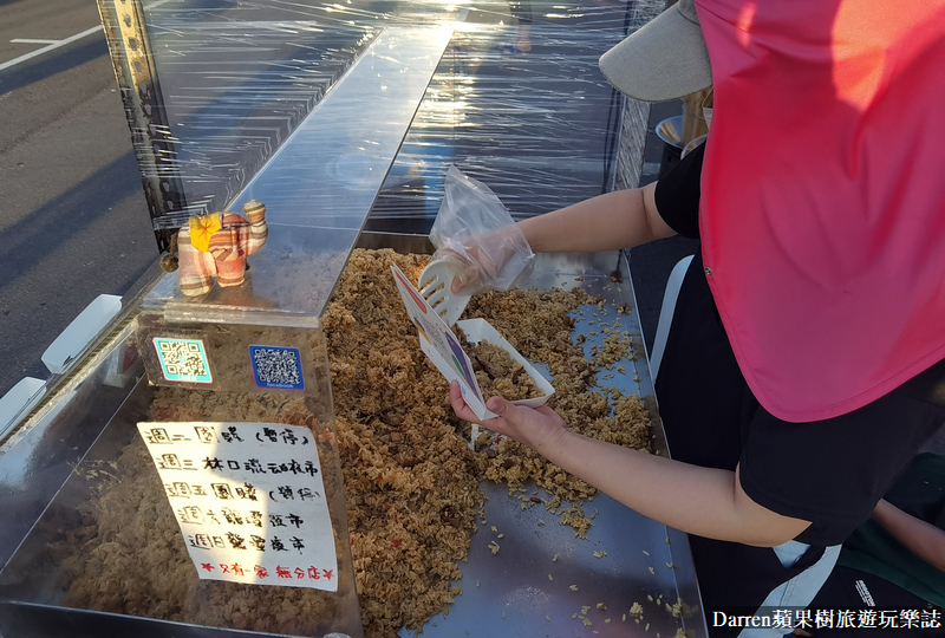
The Euclidean distance from the qr code sticker located at (183, 360) to the handwritten sign located at (247, 501) measures 20.3 cm.
The depth at the handwritten sign is 107.8 cm.
